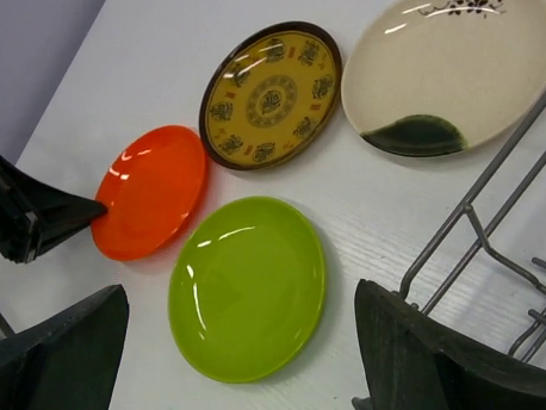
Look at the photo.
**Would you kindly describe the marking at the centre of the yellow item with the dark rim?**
A dark circular emblem

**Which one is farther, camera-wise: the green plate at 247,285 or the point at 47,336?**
green plate at 247,285

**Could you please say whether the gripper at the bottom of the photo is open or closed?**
The gripper is open, with its two fingers spread wide apart.

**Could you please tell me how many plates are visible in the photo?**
Four plates

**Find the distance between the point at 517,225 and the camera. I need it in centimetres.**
29.6

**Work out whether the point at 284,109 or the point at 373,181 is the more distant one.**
point at 284,109

